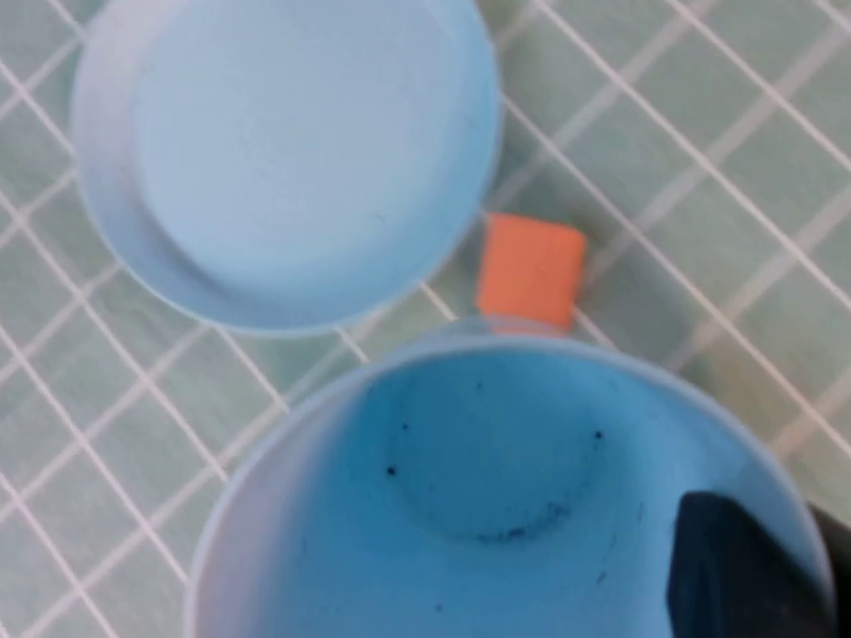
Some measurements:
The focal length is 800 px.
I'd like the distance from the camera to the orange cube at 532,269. ~32.2 centimeters
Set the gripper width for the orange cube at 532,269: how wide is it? ~4.0 centimeters
